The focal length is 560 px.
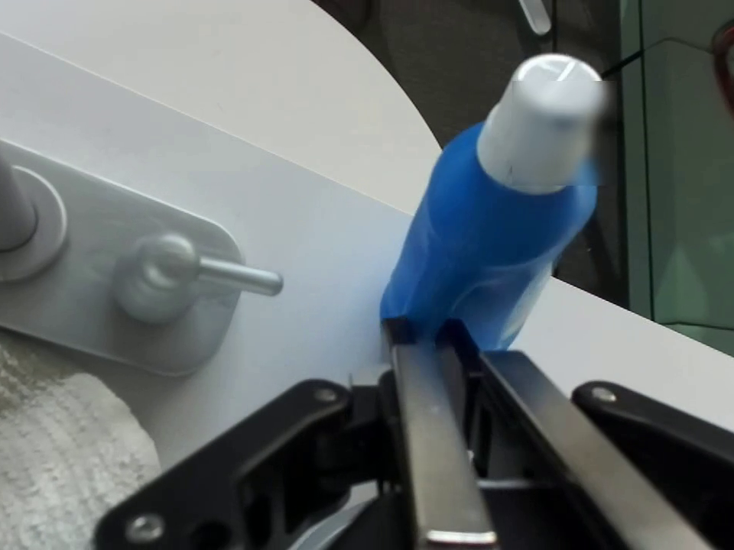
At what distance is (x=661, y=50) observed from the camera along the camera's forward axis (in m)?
1.560

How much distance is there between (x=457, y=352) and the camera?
0.503 ft

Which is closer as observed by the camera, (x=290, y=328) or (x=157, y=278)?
(x=157, y=278)

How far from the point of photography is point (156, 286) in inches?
5.84

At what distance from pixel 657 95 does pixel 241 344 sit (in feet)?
5.435

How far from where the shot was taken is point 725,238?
151.7 centimetres

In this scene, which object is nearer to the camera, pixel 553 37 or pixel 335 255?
pixel 335 255

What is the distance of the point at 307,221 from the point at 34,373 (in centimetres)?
11.4

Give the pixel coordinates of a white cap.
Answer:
(541, 127)

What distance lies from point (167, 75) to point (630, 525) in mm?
695

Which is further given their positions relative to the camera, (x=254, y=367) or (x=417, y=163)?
(x=417, y=163)

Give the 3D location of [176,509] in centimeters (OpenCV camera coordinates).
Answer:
(-2.8, 3.4, 8.0)

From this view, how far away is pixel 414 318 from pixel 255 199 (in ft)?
0.300

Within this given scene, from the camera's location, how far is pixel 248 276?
6.12 inches

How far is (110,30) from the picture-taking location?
63.6 cm

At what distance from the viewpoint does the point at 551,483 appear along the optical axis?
0.319ft

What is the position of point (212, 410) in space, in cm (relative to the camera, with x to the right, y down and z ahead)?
(-5.7, 5.0, 20.3)

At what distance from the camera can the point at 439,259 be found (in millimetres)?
143
